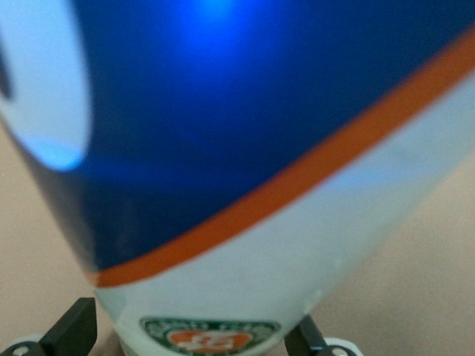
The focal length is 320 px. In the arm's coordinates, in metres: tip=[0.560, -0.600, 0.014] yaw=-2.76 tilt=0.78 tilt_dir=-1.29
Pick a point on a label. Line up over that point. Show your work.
Label: at (194, 339)
Going straight down, the gripper lands at: (192, 323)
Gap right in the picture ~ 0.000 m
Gap up in the picture ~ -0.022 m
Picture right, in the arm's axes = (cos(yaw), sin(yaw)) = (cos(-2.76), sin(-2.76)) = (-0.928, -0.372)
Picture up, in the arm's axes = (-sin(yaw), cos(yaw)) = (0.372, -0.928)
Move = gap right * picture right + gap up * picture up = 0.000 * (-0.928, -0.372) + (-0.022) * (0.372, -0.928) = (-0.008, 0.020) m
New position = tip + move = (0.560, -0.600) + (-0.008, 0.020) = (0.552, -0.580) m
Length of the move = sqrt((-0.008)**2 + 0.020**2) = 0.022 m
Already lined up (within 0.02 m)? 0.022 >= 0.02, so no
